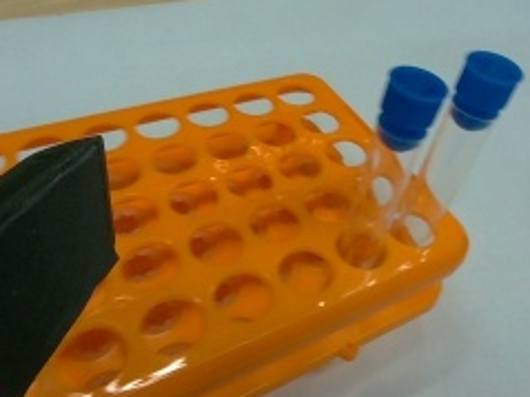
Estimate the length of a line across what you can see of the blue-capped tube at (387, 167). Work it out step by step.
Actual size ≈ 1.4 cm
Opposite edges: (366, 159), (412, 176)
Apparent size = √((412 − 366)² + (176 − 159)²) = 49 px
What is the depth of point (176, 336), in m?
0.139
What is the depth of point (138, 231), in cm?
16.6
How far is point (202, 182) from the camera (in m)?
0.185
